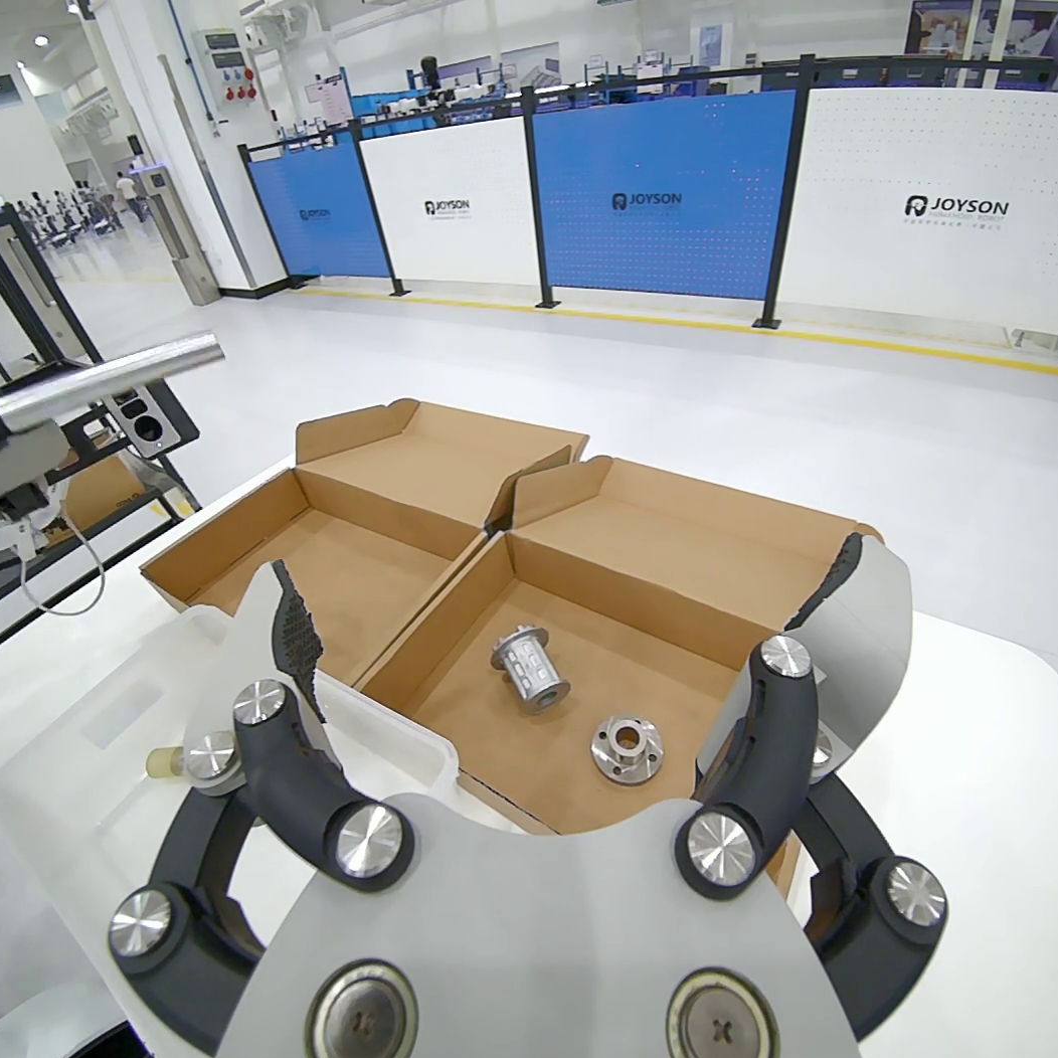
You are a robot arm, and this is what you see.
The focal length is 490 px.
**Does the round flange at [628, 742] measure less than 1 in from side to side? Write 1 for yes and 0 for no.**
0

**Find the distance between the round flange at [628, 742] and the camera. Tell me briefly.**
Looks like 15.6 in.

